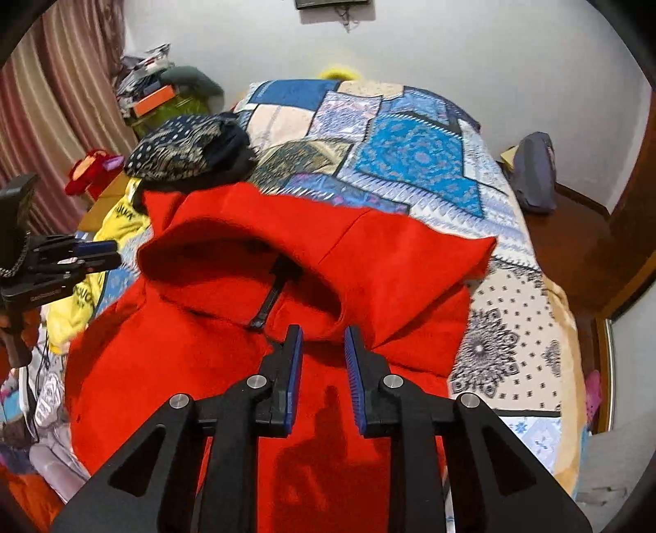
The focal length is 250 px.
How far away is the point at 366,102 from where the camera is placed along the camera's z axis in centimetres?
59.1

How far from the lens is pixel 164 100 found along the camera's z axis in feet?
3.51

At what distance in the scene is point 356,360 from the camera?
0.294ft

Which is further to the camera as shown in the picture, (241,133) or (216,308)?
(241,133)

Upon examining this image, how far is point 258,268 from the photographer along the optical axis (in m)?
0.23

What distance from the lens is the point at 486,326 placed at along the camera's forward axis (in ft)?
0.74

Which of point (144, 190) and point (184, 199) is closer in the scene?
point (184, 199)

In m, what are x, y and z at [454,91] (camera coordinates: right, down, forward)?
(0.744, -0.988, 0.965)

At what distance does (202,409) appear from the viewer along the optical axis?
66mm

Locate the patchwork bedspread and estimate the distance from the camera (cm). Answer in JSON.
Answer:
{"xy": [410, 156], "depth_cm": 44.6}

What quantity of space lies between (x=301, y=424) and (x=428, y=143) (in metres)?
0.55

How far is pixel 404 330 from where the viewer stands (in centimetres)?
21.1

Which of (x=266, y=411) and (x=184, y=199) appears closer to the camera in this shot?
(x=266, y=411)

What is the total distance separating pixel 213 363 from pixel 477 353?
24.8 cm

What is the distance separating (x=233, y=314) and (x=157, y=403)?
10.3 centimetres

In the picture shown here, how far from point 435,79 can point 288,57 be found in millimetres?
859

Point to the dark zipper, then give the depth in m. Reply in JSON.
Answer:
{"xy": [269, 301], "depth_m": 0.216}

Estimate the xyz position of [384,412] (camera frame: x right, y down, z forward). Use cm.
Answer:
(2.0, 4.3, 6.6)

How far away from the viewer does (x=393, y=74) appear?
1026 millimetres
